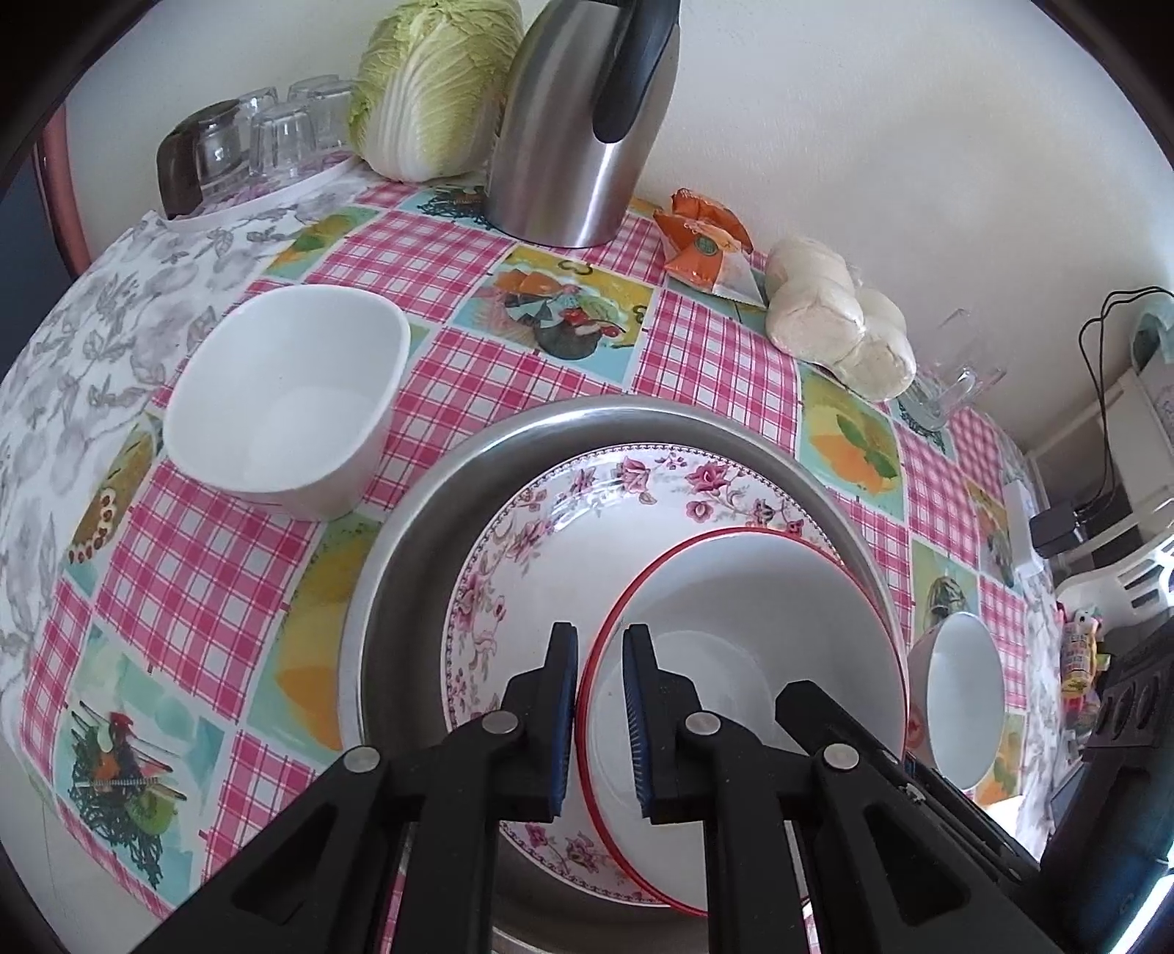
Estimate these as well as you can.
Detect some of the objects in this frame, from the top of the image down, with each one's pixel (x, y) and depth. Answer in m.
orange snack packet: [686, 202], 0.338 m
orange snack packet: [701, 255], 0.304 m
clear drinking glass: [960, 362], 0.297 m
small white cup: [286, 405], 0.200 m
floral plate: [566, 546], 0.178 m
large metal bowl: [390, 699], 0.121 m

